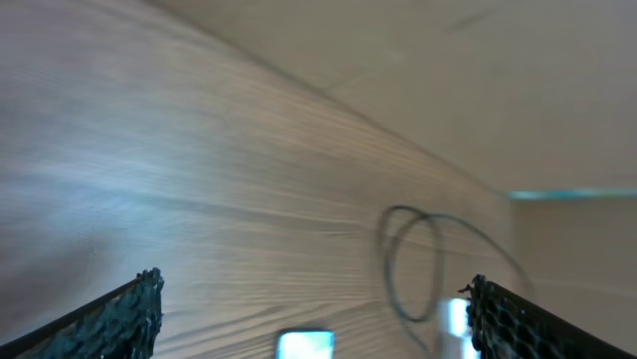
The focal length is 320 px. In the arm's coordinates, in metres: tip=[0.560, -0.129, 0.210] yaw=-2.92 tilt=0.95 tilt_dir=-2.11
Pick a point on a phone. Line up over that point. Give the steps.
Phone: pixel (302, 343)
Where the gripper would land: (123, 256)
Error right in the image ≈ 0.177 m
Error up in the image ≈ -0.096 m
Image right, in the arm's axes = (cos(yaw), sin(yaw)) = (cos(-2.92), sin(-2.92)) = (-0.976, -0.220)
Image up, in the arm's axes = (-sin(yaw), cos(yaw)) = (0.220, -0.976)
Move = error right × image right + error up × image up = 0.177 × (-0.976, -0.220) + (-0.096) × (0.220, -0.976) = (-0.194, 0.055) m
Goal = tip + move = (0.560, -0.129) + (-0.194, 0.055) = (0.366, -0.074) m
Length of the move = √((-0.194)² + 0.055²) = 0.202 m
Already lined up (within 0.02 m)? 0.202 ≥ 0.02, so no
